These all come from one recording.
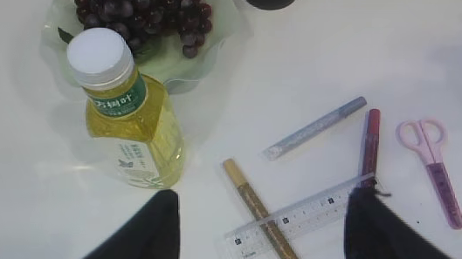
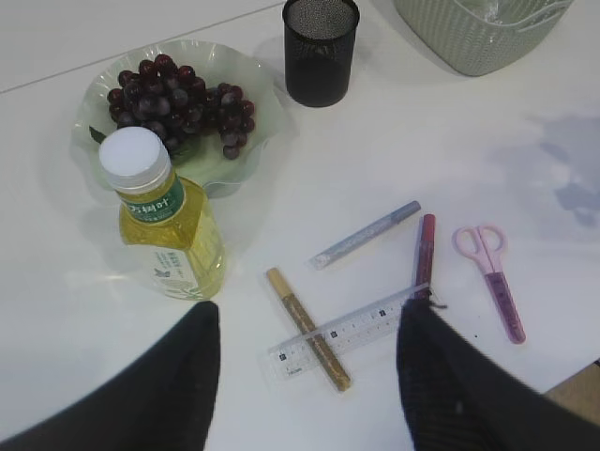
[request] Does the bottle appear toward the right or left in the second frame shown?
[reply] left
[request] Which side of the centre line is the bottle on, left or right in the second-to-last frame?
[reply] left
